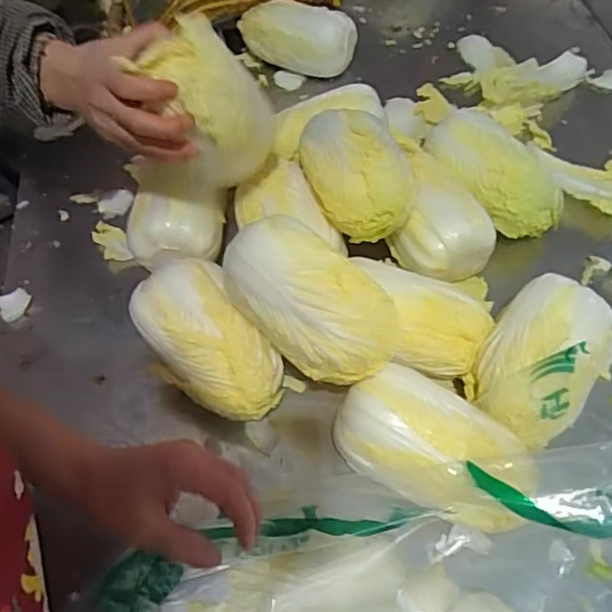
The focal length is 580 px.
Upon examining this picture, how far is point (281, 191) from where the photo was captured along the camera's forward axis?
635 millimetres

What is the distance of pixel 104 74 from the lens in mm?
468

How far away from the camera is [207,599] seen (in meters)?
0.49

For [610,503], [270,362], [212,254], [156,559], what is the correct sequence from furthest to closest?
1. [212,254]
2. [270,362]
3. [156,559]
4. [610,503]

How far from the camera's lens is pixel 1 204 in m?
1.75

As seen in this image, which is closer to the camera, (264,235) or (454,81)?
(264,235)

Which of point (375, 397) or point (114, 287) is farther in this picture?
point (114, 287)

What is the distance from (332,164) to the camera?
0.57 metres

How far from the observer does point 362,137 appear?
59.8 cm

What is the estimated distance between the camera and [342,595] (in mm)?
491

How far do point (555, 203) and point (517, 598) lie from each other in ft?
1.38

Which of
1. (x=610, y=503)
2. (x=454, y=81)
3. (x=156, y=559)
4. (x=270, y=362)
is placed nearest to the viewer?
(x=610, y=503)

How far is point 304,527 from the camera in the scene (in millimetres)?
461

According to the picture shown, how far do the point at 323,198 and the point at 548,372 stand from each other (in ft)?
0.86

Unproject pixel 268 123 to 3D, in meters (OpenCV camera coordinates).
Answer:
(-0.034, -0.166, 0.526)

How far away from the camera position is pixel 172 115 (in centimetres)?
48.1

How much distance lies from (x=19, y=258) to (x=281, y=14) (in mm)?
509

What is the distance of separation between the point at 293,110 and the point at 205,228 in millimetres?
189

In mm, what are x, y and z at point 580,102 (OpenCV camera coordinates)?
(408, -302, 862)

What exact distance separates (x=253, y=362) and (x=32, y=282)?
325mm

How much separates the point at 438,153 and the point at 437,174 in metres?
0.04

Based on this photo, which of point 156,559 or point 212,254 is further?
point 212,254

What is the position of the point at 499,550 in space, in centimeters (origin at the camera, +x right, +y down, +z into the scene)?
(16.8, 21.2, 50.8)
